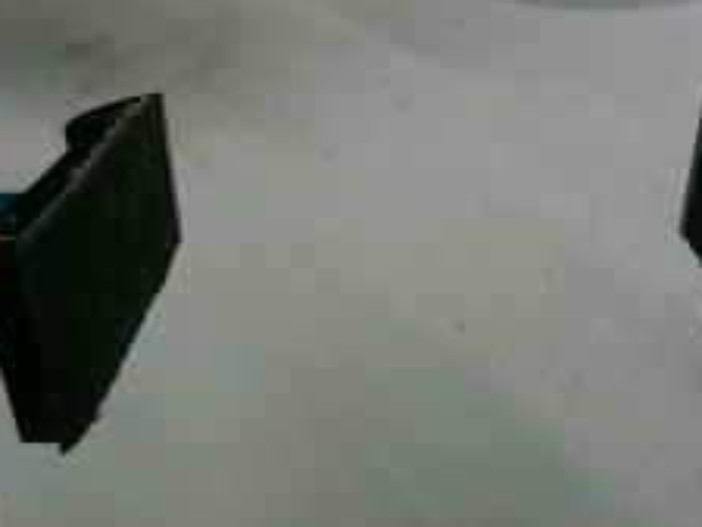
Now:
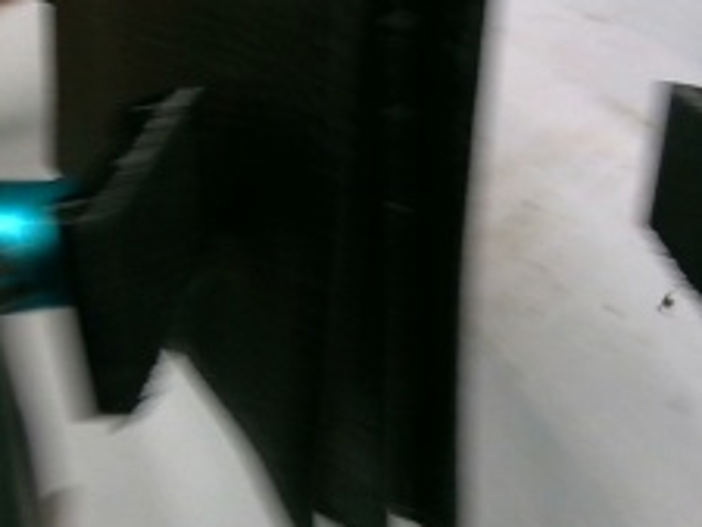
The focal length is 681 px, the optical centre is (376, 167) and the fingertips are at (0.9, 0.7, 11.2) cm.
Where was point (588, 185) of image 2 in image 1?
[258, 32]
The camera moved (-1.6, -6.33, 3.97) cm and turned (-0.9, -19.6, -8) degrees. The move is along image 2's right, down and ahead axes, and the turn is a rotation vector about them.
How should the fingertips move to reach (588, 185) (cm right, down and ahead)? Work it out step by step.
In image 1: (258, 32)
Lens distortion: small
Without the rotation = (258, 32) rotated by (0.9, 19.6, 8) degrees = (514, 21)
Disparity in y = 21 − 185 = -164 px
Pixels from centre = 21 − 167 = -146 px
Depth = (focal length × move down − pixels from centre × move ahead) / disparity = (681 × (-6.33) − (-146) × 3.97) / (-164) = (-4310.73 − (-579.62)) / (-164) = -3731.11 / (-164) = 22.8 cm
Right of the camera = (x − centre x) × depth / focal length = (588 − 376) × 22.8 / 681 = 7.1 cm
Down from the camera = (y − centre y) × depth / focal length = (185 − 167) × 22.8 / 681 = 0.6 cm
From the fingertips = (right, down, depth) − fingertips = (7.1, 0.6, 22.8) − (0.9, 0.7, 11.2) = (6.2, -0.1, 11.6) cm
Would closing now pinch that exact spot? no
